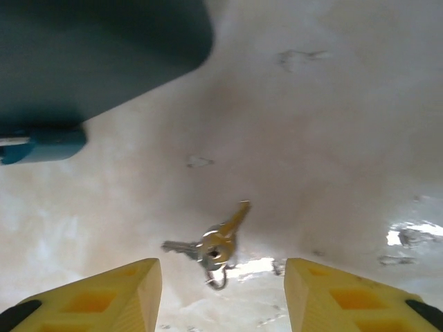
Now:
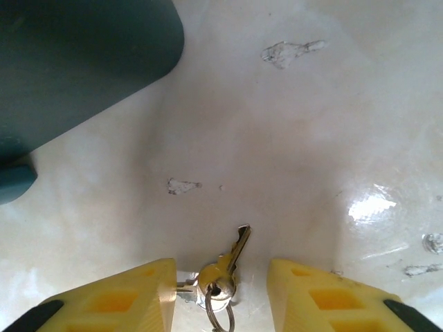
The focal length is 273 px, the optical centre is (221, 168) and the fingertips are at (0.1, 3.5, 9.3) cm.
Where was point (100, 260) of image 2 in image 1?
[129, 215]
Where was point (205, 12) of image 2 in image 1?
[232, 21]
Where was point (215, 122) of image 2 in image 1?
[230, 112]
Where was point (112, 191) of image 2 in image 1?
[144, 160]
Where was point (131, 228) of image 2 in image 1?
[154, 191]
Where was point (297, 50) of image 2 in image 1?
[305, 58]
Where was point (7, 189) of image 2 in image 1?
[65, 147]
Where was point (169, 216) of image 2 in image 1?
[186, 185]
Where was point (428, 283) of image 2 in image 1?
[400, 274]
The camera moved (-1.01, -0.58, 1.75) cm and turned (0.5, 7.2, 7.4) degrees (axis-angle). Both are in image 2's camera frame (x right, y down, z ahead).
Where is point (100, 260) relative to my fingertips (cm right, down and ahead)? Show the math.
Same point in image 1: (129, 215)
Lens distortion: small
With the camera's turn undone = (129, 215) rotated by (-0.5, -7.2, -7.4) degrees = (96, 234)
Parallax in y = 234 - 260 = -26 px
Pixels from centre = 234 - 168 = 66 px
Depth = (focal length · move down - pixels from centre · move ahead) / parallax = (273 · (-0.58) - 66 · 1.75) / (-26) = (-158.34 - 115.5) / (-26) = -273.84 / (-26) = 10.5 cm
Right of the camera = (x - centre x) · depth / focal length = (100 - 221) · 10.5 / 273 = -4.7 cm
Down from the camera = (y - centre y) · depth / focal length = (260 - 168) · 10.5 / 273 = 3.5 cm
From the fingertips = (right, down, depth) - fingertips = (-4.7, 3.5, 10.5) - (0.1, 3.5, 9.3) = (-4.8, 0.0, 1.2) cm
Between the fingers? maybe
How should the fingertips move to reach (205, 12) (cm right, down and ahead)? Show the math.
Same point in image 1: (232, 21)
Lens distortion: small
With the camera's turn undone = (232, 21) rotated by (-0.5, -7.2, -7.4) degrees = (179, 25)
Parallax in x = 179 - 205 = -26 px
Pixels from centre = 179 - 221 = -42 px
Depth = (focal length · move right - pixels from centre · move ahead) / parallax = (273 · (-1.01) - (-42) · 1.75) / (-26) = (-275.73 - (-73.5)) / (-26) = -202.23 / (-26) = 7.8 cm
Right of the camera = (x - centre x) · depth / focal length = (205 - 221) · 7.8 / 273 = -0.5 cm
Down from the camera = (y - centre y) · depth / focal length = (12 - 168) · 7.8 / 273 = -4.5 cm
From the fingertips = (right, down, depth) - fingertips = (-0.5, -4.5, 7.8) - (0.1, 3.5, 9.3) = (-0.6, -8.0, -1.5) cm
Between the fingers? no
